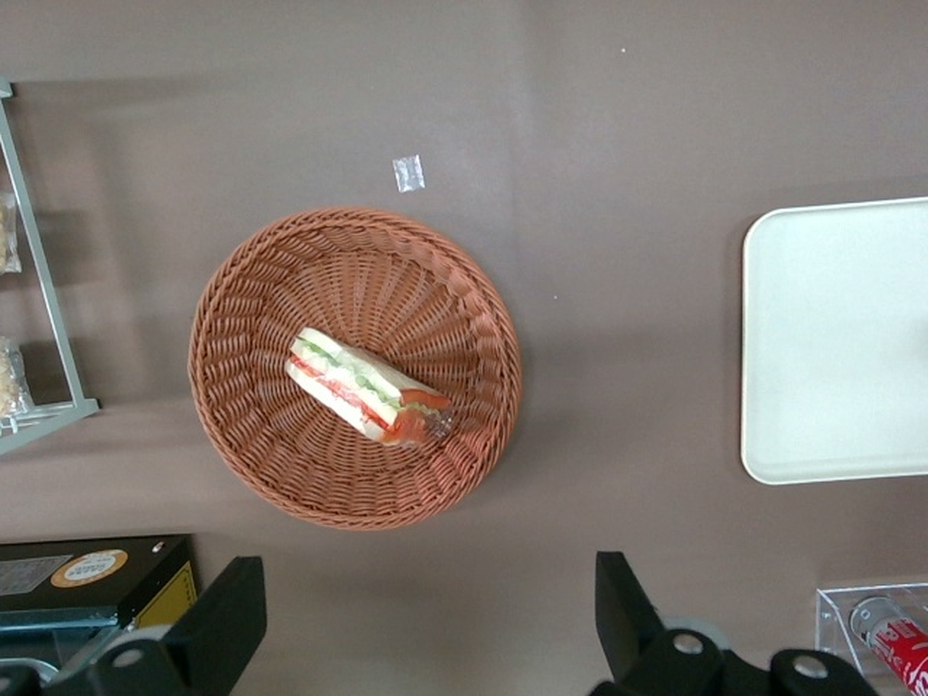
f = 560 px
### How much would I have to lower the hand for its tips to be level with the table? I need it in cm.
38.6 cm

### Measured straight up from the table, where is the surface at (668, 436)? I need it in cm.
0.0 cm

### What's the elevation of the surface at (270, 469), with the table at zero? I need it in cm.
3.9 cm

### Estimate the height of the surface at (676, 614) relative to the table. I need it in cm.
0.0 cm

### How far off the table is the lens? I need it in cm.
53.6 cm

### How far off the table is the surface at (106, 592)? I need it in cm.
10.6 cm

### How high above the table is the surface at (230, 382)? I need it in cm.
3.1 cm

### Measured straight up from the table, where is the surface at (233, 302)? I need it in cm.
4.1 cm

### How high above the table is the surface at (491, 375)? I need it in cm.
3.5 cm

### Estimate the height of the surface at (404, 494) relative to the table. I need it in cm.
3.6 cm

